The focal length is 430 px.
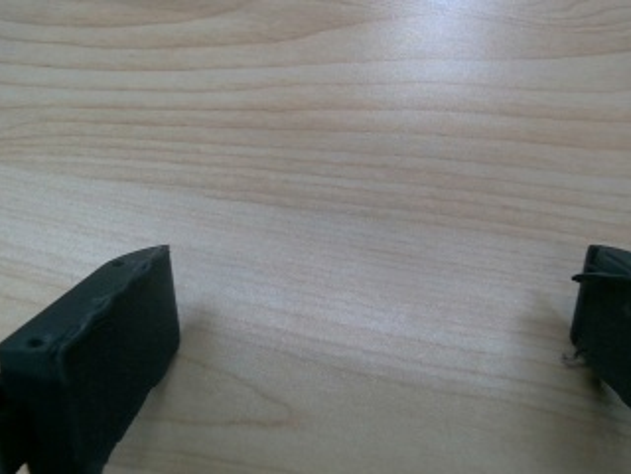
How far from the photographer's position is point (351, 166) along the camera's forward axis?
11.7 cm

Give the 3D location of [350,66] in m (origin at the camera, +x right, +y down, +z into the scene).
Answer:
(0.011, -0.054, 0.136)

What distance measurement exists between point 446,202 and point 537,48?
0.07 metres

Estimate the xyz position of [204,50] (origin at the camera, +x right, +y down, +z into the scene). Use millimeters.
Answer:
(-36, -61, 143)

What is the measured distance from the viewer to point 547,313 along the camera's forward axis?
9.5 cm

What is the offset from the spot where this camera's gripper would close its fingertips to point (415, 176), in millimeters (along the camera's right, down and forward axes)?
(12, -23, 3)

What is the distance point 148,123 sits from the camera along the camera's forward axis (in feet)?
0.42

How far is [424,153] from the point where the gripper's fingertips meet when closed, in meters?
0.03

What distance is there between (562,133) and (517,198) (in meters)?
0.03

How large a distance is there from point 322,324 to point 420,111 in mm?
70

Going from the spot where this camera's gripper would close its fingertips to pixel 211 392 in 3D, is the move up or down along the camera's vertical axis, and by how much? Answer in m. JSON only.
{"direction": "down", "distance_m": 0.026}

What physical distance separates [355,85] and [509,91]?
0.05 meters

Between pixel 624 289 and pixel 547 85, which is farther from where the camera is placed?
pixel 547 85

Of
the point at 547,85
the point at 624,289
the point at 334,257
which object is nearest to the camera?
the point at 624,289

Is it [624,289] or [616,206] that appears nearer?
[624,289]

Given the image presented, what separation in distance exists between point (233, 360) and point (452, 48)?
11.6 cm

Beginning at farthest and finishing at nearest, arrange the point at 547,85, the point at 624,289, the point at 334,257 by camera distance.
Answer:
1. the point at 547,85
2. the point at 334,257
3. the point at 624,289

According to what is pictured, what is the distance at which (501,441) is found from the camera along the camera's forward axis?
0.08 metres

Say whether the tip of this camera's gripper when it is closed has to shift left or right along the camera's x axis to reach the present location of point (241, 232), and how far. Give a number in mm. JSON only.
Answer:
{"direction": "left", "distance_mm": 33}

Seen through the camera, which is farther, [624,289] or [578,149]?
[578,149]

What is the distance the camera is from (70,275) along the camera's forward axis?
10.7 centimetres

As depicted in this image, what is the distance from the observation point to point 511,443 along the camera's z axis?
0.272 ft

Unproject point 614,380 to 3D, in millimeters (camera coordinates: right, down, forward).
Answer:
(52, 25, 71)

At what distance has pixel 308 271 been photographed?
0.339 ft

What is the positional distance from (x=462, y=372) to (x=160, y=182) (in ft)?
0.29

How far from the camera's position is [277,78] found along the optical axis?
13.5 cm

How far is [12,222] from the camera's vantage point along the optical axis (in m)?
0.12
